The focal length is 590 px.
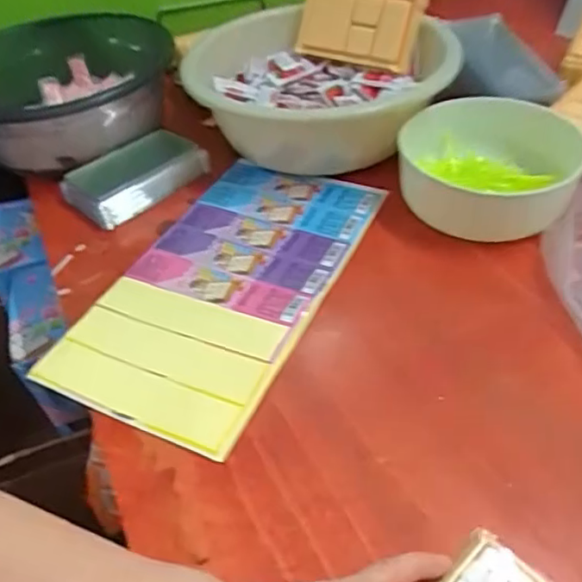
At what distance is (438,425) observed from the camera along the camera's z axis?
1.336 ft

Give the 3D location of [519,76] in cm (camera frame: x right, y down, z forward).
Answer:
(30.6, -28.8, 79.8)

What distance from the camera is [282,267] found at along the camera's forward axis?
0.525 m

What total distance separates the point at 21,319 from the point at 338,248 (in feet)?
1.379

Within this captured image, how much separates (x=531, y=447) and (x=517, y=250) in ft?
0.655

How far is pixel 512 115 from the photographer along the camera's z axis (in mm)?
557

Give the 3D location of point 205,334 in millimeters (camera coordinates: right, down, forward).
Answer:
(-69, 35, 477)

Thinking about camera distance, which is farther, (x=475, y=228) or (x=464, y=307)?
(x=475, y=228)

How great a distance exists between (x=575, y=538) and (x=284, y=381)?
0.210m

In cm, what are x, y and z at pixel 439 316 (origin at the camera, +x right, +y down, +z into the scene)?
(11.6, 2.0, 46.4)

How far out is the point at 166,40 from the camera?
0.701m

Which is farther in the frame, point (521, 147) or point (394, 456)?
point (521, 147)

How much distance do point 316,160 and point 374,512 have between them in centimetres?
36.4

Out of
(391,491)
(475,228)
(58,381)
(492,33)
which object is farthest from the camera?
(492,33)

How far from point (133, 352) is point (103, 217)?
0.181 m

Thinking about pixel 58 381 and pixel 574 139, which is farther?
pixel 574 139

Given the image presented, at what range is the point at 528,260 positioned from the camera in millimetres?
515

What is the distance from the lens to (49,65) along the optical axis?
739 mm

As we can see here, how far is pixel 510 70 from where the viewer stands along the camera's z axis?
0.787 m

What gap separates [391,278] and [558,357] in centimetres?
14.4

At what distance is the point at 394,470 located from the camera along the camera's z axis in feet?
1.265

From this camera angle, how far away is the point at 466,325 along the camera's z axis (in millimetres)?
457

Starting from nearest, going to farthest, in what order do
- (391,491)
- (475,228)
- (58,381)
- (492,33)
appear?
(391,491)
(58,381)
(475,228)
(492,33)
